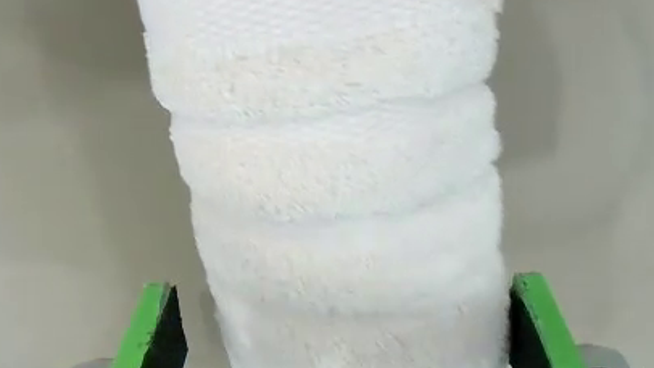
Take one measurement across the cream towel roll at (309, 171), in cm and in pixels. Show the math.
Actual size ~ 6.2 cm
Opposite edges: (181, 175), (495, 166)
Size in pixels = sqrt((495 - 181)**2 + (175 - 166)**2) = 314 px
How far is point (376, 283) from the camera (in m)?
0.107
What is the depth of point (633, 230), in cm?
18.6
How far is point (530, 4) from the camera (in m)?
0.158
